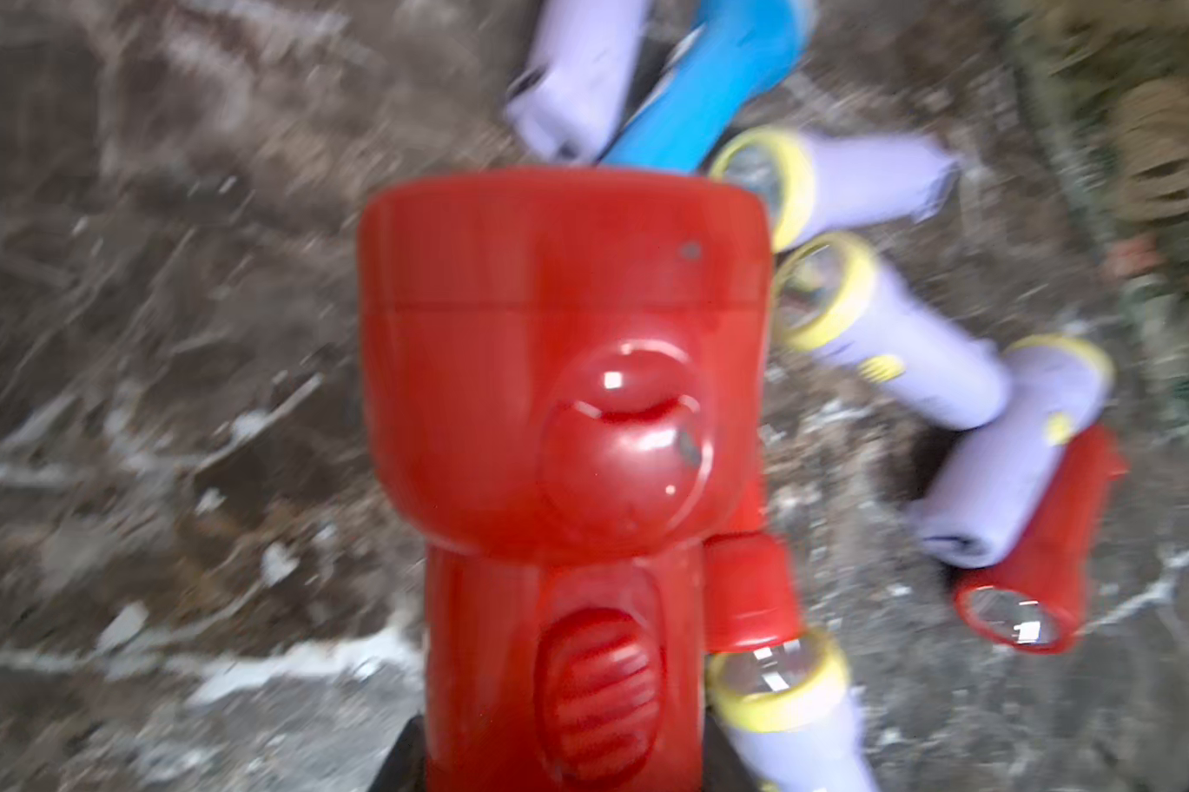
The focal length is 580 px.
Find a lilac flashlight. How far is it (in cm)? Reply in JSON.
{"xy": [564, 105], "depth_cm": 19.5}
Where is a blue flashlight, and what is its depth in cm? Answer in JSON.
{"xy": [756, 15], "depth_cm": 22.4}
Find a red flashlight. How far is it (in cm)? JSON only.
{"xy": [1022, 597], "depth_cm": 25.4}
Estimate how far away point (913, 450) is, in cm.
28.7
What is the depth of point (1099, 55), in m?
0.348
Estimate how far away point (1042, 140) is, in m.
0.379
